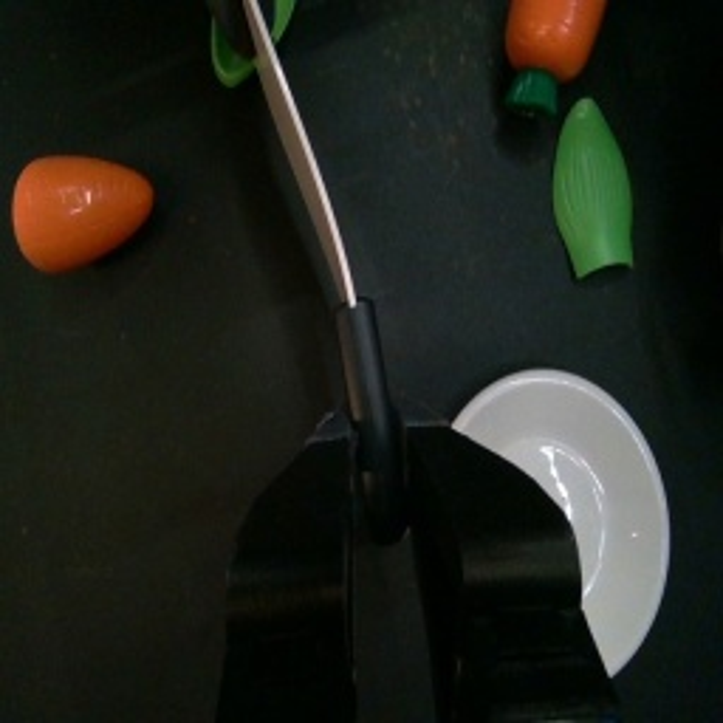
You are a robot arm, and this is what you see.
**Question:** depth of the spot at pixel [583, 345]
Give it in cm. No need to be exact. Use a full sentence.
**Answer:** The spot at pixel [583, 345] appears at a camera distance of 20 centimeters.

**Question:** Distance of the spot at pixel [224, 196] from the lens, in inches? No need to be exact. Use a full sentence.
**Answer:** Measured from the camera, the spot at pixel [224, 196] is 8 inches away.

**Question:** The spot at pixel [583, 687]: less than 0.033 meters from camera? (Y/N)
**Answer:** N.

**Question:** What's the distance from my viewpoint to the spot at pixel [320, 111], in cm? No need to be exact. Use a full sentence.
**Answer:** The range from the camera to the spot at pixel [320, 111] is 21 centimeters.

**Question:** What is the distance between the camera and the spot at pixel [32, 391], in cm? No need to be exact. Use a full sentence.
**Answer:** From where the picture was taken, the spot at pixel [32, 391] is about 21 centimeters away.

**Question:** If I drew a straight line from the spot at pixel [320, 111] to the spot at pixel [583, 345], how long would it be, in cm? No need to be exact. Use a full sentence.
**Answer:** The straight-line distance between the spot at pixel [320, 111] and the spot at pixel [583, 345] is 15 centimeters.

